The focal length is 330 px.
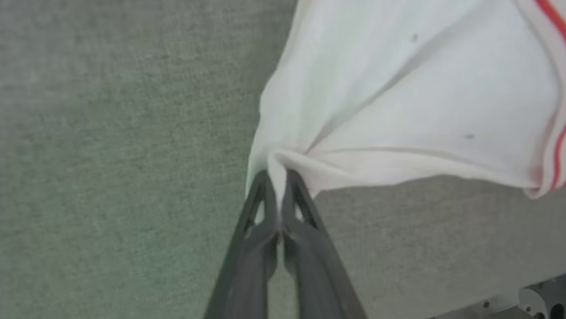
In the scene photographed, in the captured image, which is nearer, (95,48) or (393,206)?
(95,48)

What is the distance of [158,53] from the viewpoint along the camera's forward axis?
0.366 feet

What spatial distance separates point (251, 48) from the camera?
0.113m

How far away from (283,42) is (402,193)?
0.272ft

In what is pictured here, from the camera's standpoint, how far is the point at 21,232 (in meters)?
0.122

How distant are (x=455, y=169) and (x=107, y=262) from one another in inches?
5.72

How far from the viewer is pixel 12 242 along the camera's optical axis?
0.123 metres

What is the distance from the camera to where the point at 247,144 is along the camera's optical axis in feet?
0.395

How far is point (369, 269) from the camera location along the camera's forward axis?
14.9cm

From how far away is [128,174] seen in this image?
4.71 inches

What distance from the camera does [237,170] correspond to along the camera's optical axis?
0.402ft

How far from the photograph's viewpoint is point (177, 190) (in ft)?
0.403

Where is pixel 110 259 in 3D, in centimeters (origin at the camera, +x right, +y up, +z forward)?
(-6.6, -3.8, 12.8)

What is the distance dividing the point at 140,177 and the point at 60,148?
30mm

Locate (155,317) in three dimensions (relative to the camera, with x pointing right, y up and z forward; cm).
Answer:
(-5.1, -6.3, 13.6)

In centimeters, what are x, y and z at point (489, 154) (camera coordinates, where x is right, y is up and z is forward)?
(8.5, 0.2, 13.6)

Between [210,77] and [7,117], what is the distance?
0.074 m

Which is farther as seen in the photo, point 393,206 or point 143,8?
point 393,206

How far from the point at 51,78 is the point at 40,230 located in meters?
0.057

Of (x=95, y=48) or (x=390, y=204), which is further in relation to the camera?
(x=390, y=204)

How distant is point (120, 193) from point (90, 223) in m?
0.016
